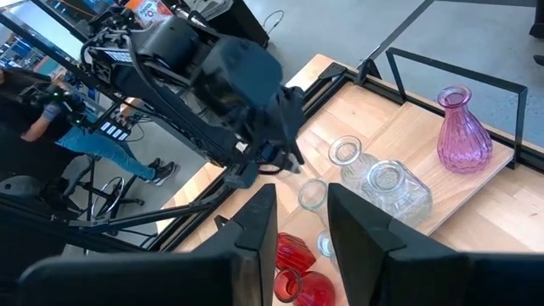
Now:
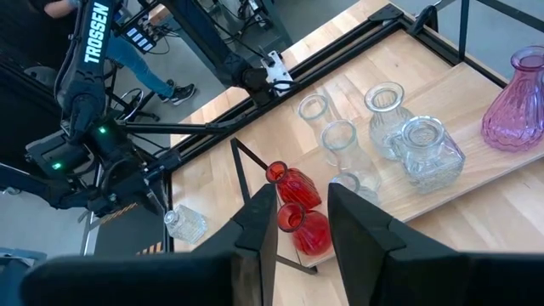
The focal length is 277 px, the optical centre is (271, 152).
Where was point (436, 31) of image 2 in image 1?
[378, 77]
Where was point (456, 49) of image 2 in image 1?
[398, 91]
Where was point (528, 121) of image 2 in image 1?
[472, 144]
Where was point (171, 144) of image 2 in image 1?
[158, 231]
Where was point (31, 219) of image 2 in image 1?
out of view
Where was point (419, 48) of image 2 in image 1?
[368, 94]
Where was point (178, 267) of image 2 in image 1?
on the gripper
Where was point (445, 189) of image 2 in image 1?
[426, 221]
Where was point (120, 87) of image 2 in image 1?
[99, 179]
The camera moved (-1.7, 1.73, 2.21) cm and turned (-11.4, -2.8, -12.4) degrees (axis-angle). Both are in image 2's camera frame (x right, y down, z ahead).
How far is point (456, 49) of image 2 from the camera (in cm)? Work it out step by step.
Match in image 1: (398, 91)
Lens distortion: small
Without the rotation = (398, 91) rotated by (11.4, 2.8, 12.4) degrees = (440, 61)
Shift in x = 440 - 456 = -16 px
Pixels from centre = 440 - 271 = 169 px
Depth = (focal length · move right - pixels from centre · move ahead) / shift = (277 · (-1.7) - 169 · 2.21) / (-16) = (-470.9 - 373.49) / (-16) = -844.39 / (-16) = 52.8 cm
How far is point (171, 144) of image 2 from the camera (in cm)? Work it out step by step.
Match in image 1: (158, 231)
Lens distortion: small
Without the rotation = (158, 231) rotated by (11.4, 2.8, 12.4) degrees = (168, 150)
Shift in y = 150 - 144 = 6 px, too small to triangulate
Depth ≈ 82.9 cm
